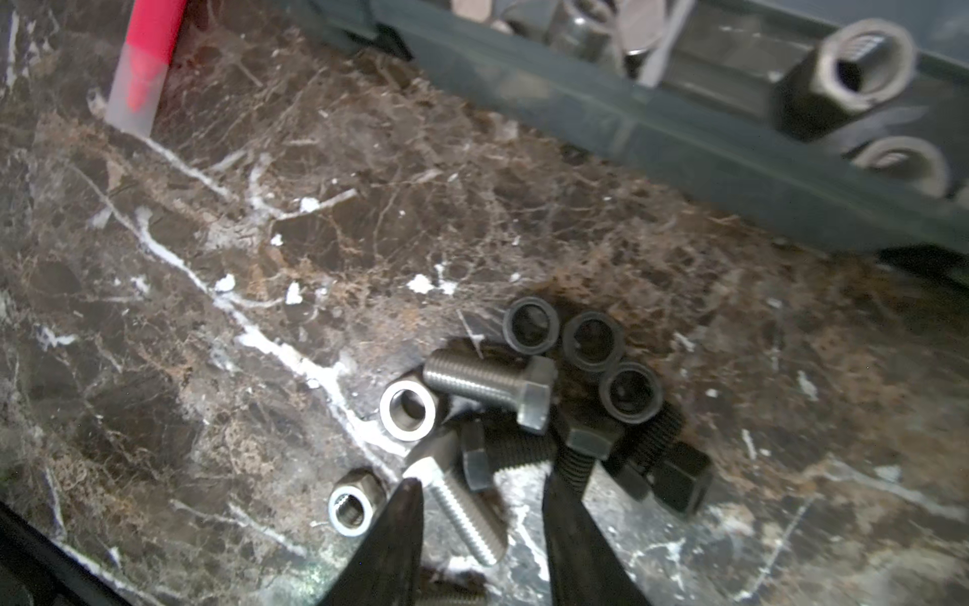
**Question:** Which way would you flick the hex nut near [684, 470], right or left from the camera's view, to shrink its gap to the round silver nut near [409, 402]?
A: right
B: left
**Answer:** B: left

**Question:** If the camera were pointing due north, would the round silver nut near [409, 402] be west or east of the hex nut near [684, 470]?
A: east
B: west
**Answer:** B: west

